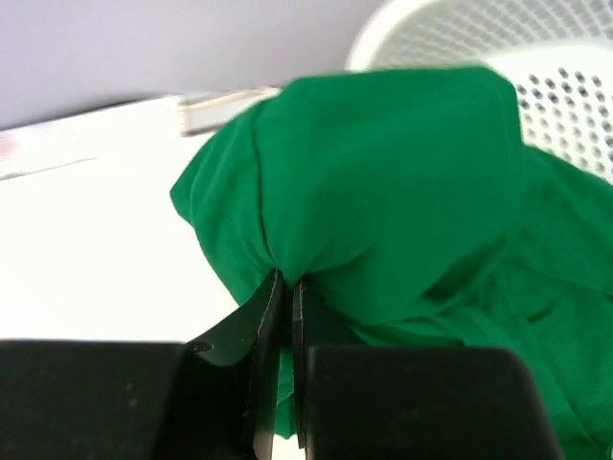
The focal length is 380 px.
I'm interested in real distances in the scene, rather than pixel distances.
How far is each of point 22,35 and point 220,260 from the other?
0.775ft

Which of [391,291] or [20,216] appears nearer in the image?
[391,291]

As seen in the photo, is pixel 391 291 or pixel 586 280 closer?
pixel 391 291

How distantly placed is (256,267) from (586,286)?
0.219 meters

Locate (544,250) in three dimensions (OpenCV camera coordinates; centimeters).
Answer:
(15.4, 1.0, 24.0)

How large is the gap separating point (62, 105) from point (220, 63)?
0.167 m

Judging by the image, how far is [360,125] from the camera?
150mm

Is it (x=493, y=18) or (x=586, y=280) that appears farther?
(x=493, y=18)

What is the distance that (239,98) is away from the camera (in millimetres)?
363

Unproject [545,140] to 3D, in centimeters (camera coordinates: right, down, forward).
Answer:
(18.7, -7.5, 29.2)

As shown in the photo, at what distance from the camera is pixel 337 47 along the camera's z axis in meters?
0.318

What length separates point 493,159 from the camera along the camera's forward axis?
0.579 ft

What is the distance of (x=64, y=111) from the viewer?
0.368 metres

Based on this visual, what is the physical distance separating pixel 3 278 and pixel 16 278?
0.65 inches

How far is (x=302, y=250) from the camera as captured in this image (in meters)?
0.137

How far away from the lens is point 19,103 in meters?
0.340

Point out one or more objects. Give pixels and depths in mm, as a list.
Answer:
- green t-shirt [383,182]: 151 mm

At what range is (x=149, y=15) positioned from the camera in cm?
25.1
